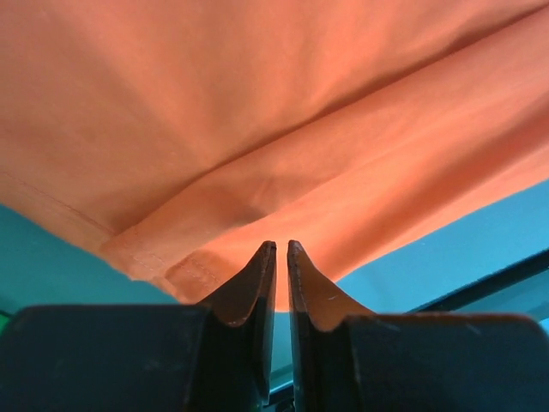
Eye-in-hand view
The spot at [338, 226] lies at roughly 7 inches from the camera.
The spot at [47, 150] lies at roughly 5 inches from the camera.
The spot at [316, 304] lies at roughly 3 inches from the camera.
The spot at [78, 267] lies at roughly 6 inches from the camera.
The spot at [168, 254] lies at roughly 6 inches from the camera.
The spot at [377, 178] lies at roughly 6 inches from the camera.
